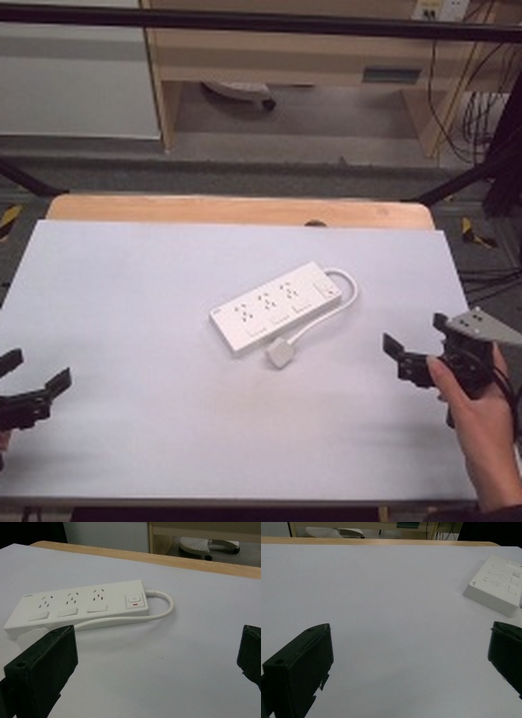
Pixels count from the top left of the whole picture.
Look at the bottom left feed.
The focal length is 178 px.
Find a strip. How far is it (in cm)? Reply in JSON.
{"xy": [78, 605], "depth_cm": 27.6}
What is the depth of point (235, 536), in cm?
123.6
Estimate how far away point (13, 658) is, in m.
0.24
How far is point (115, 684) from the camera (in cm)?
20.2
